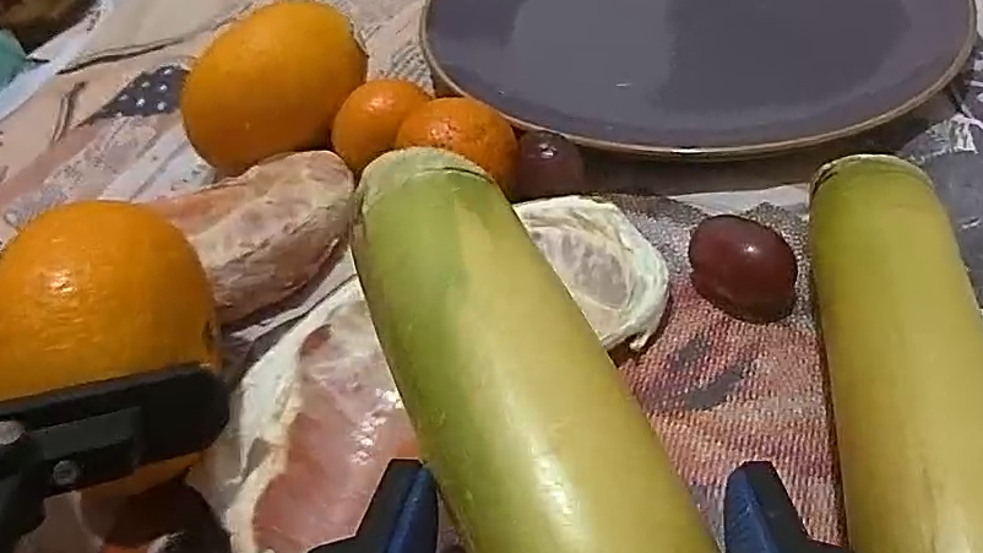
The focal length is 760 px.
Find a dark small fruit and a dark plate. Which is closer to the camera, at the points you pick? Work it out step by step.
Dark small fruit: pixel (745, 264), depth ≈ 16.5 cm
Dark plate: pixel (704, 15), depth ≈ 25.3 cm
Compare the depths: 16.5 < 25.3
Closer to the camera: dark small fruit
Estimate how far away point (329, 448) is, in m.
0.15
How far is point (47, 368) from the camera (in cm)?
12.0
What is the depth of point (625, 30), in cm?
25.5
